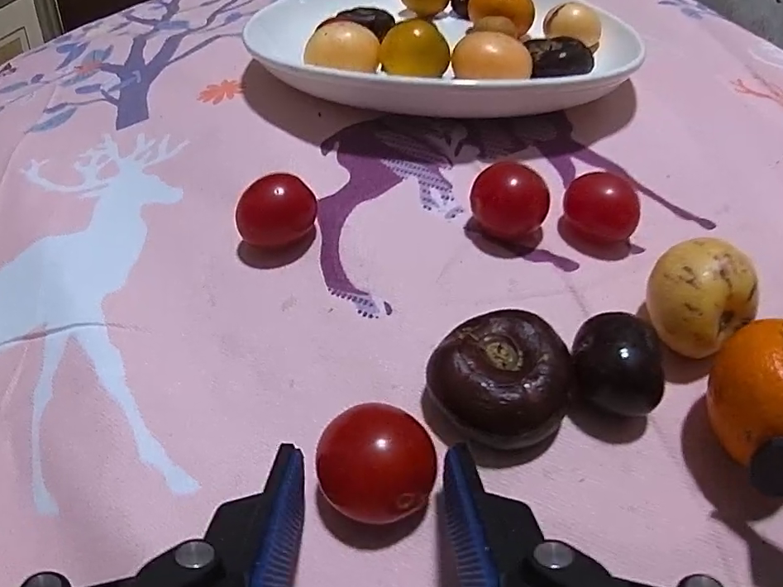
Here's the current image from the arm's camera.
- the red tomato width: 2.9 centimeters
- range to the white oval plate: 22.0 centimeters
